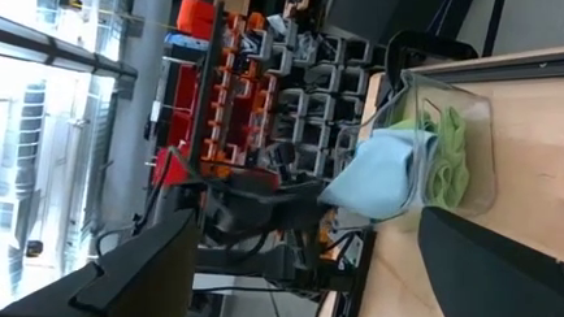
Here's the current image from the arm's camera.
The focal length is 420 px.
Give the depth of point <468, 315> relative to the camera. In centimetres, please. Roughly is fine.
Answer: 9 centimetres
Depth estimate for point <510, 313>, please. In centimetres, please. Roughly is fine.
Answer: 7 centimetres
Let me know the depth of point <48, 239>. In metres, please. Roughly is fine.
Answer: 4.41 metres
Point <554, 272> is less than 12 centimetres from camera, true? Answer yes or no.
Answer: yes
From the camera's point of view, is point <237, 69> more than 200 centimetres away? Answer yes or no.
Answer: yes
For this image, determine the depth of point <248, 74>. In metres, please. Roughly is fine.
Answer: 2.38 metres
